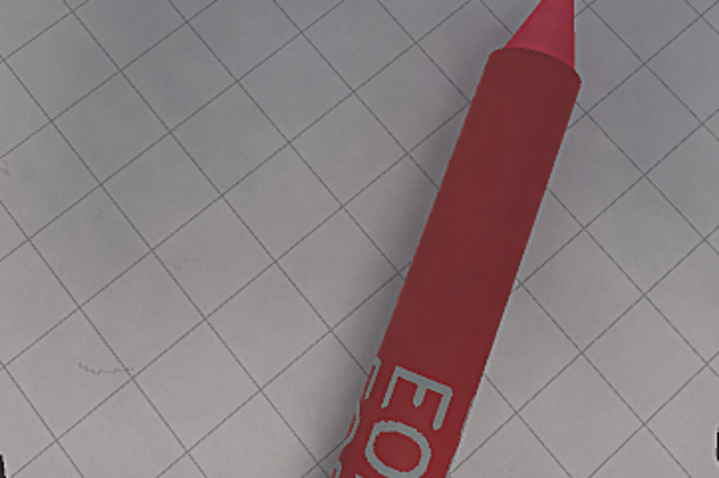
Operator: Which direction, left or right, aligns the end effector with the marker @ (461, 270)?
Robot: right
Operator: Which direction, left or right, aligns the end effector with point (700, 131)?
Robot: right
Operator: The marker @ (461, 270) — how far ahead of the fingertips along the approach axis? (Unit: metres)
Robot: 0.018 m
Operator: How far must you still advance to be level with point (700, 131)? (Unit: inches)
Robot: 1.9 in
